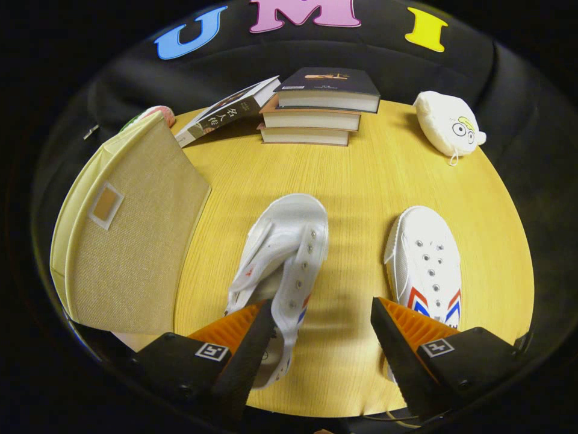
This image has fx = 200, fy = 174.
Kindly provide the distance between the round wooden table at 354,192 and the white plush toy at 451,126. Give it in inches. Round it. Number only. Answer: 10
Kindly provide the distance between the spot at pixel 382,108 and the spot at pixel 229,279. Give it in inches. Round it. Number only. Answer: 22
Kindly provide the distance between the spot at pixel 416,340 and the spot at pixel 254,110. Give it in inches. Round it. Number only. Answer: 16
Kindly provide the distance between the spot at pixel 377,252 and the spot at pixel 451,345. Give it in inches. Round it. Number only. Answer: 7
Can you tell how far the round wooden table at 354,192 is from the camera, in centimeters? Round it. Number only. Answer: 27
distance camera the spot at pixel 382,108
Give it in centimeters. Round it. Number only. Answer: 42
